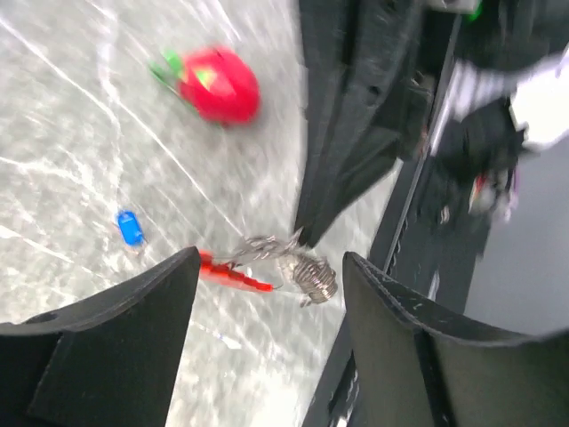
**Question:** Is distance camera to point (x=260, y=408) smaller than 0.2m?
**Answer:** no

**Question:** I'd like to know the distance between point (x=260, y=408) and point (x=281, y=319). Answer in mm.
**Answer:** ~103mm

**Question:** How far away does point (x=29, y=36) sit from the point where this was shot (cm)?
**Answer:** ~50.1cm

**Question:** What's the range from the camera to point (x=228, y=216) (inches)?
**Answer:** ~18.3in

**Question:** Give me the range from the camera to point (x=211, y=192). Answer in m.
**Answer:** ~0.472m

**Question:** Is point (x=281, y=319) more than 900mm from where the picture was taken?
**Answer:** no

